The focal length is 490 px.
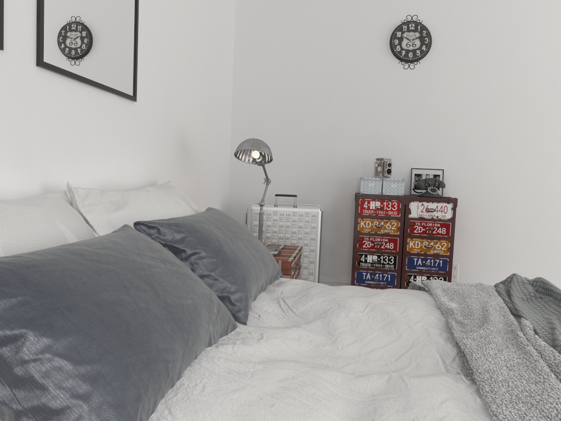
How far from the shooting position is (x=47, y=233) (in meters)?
1.17

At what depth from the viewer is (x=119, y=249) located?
1.17m

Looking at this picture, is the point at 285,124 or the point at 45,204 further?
the point at 285,124

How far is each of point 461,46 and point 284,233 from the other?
2026 millimetres

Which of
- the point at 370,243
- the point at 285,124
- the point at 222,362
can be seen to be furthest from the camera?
the point at 285,124

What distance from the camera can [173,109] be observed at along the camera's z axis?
9.13 feet

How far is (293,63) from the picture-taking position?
158 inches

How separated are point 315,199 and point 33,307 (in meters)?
3.34

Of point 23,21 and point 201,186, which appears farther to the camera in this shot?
point 201,186

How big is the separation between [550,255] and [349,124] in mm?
1894

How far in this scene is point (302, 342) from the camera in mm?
1472

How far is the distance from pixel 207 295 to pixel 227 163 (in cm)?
282

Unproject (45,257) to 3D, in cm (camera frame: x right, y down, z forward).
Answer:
(-46, 9, 94)

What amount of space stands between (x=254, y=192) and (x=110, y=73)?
7.21 feet

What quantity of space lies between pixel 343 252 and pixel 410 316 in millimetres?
2307

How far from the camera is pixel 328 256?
13.4 ft

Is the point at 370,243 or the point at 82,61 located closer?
the point at 82,61

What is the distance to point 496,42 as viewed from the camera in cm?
379

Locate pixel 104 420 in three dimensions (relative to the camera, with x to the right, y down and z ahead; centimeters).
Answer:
(-27, 32, 75)

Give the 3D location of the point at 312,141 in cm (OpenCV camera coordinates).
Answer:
(27, -58, 404)

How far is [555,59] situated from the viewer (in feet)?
12.3

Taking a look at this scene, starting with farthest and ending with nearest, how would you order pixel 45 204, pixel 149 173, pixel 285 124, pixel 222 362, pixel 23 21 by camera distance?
pixel 285 124 → pixel 149 173 → pixel 23 21 → pixel 45 204 → pixel 222 362

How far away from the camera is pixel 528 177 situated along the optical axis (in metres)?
3.82
